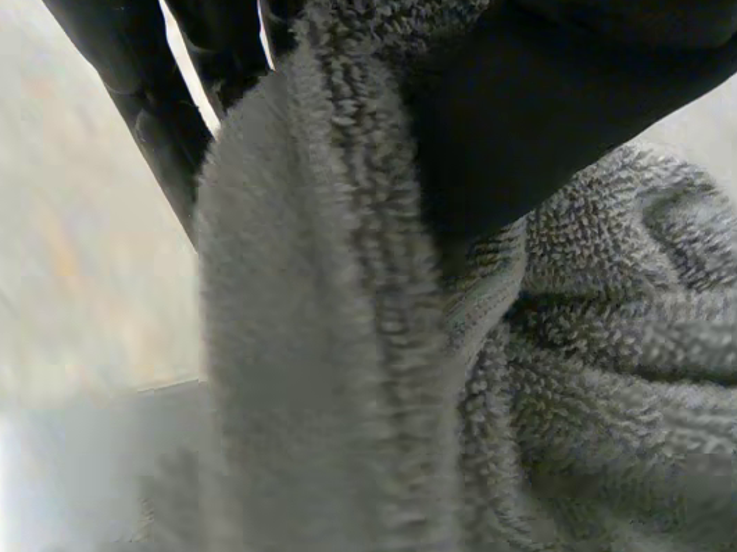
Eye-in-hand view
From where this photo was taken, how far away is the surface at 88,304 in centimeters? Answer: about 56.2 centimetres
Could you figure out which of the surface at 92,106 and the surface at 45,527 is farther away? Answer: the surface at 92,106
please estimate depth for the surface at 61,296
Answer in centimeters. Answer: about 56.1 centimetres
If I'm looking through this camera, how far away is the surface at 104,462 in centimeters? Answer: about 53.4 centimetres
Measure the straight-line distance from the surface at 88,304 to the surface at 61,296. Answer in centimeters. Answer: about 2.8 centimetres
